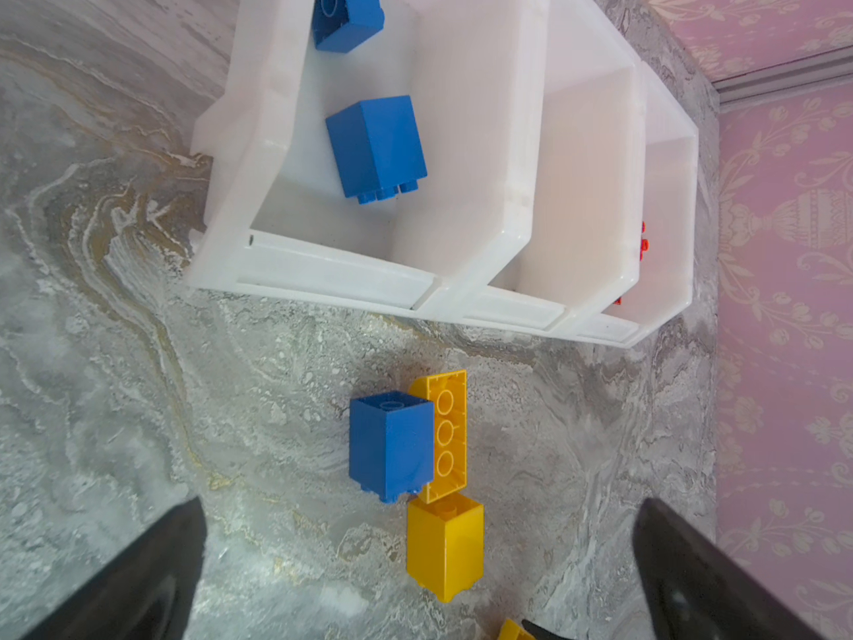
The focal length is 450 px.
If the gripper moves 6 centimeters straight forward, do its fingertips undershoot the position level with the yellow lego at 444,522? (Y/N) Y.
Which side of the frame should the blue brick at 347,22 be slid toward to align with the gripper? Right.
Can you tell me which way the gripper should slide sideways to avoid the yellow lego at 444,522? Left.
